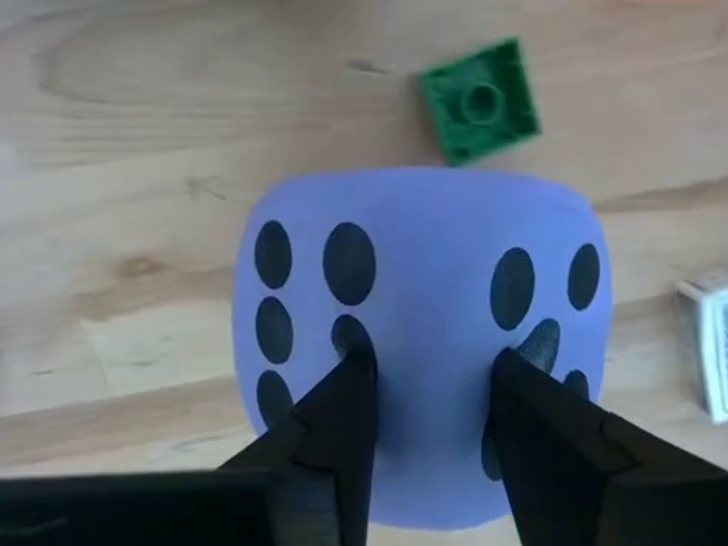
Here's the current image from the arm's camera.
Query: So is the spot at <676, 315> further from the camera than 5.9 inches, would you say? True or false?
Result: True
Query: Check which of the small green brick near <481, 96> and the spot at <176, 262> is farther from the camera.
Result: spot at <176, 262>
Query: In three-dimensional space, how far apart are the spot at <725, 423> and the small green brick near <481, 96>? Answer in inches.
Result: 7.9
